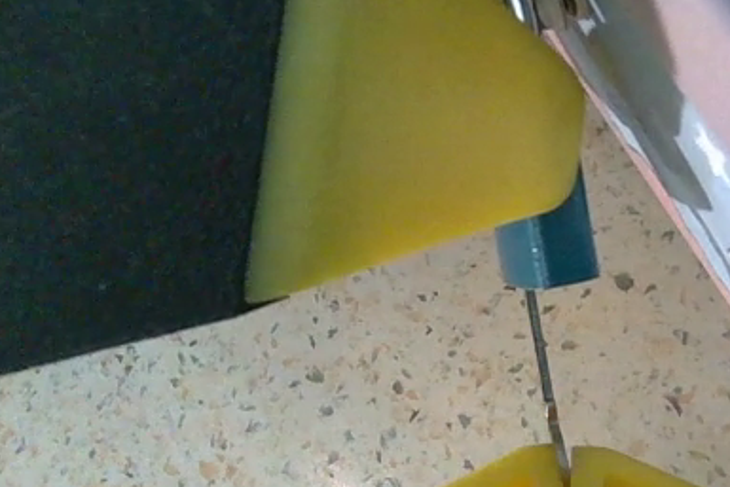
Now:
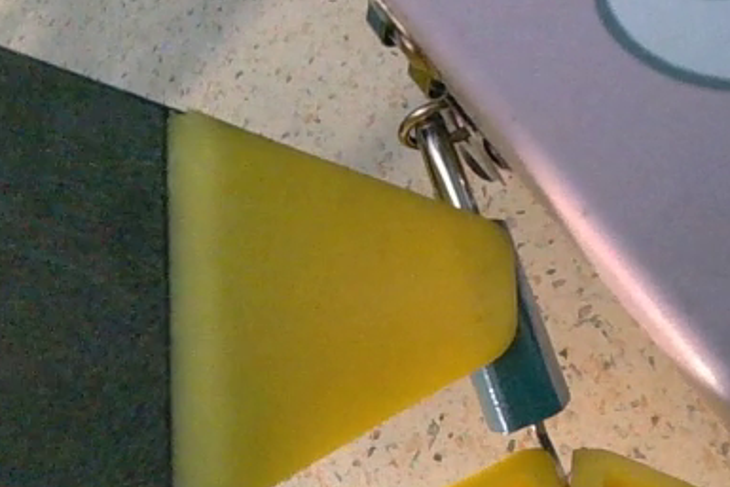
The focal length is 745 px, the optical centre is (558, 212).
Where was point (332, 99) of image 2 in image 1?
out of view
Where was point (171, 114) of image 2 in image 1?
moved
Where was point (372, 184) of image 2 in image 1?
moved
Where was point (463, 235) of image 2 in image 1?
moved
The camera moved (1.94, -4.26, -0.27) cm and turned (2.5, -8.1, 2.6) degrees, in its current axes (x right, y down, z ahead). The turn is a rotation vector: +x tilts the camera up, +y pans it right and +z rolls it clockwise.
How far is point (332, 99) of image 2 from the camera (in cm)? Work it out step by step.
Same point in image 1: out of view, so can't triangulate
Estimated depth ~ 21.4 cm
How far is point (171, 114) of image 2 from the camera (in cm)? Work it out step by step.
Same point in image 1: it moved, so can't triangulate
Estimated depth ~ 6.2 cm
